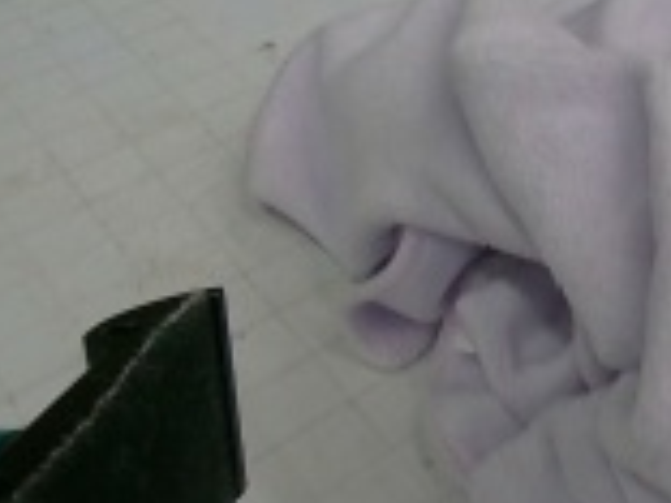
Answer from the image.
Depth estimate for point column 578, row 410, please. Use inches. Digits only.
7.2
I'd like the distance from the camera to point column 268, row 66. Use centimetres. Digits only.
35.8
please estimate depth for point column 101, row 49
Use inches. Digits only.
14.8
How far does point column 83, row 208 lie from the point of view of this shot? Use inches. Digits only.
12.4
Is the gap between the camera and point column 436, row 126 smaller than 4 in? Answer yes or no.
no
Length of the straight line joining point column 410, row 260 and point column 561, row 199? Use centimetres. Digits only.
6.3
